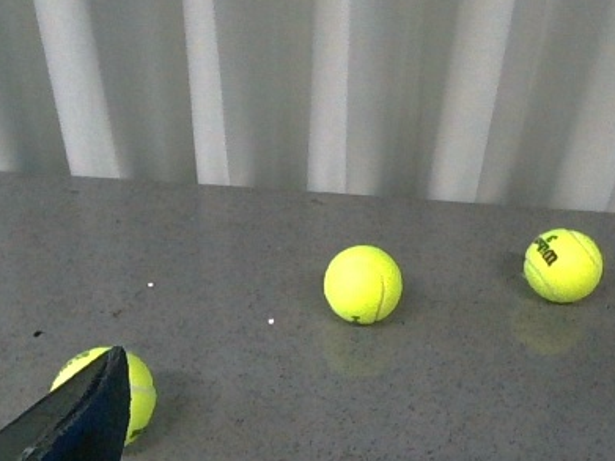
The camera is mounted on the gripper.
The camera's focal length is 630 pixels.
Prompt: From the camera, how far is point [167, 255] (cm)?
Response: around 63.4 cm

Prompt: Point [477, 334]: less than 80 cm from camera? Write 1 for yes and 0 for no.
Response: 1

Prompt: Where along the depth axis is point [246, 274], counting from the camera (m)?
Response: around 0.609 m

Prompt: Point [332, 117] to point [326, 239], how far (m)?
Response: around 0.145 m

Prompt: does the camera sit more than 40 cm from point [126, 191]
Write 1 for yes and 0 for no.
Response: 1

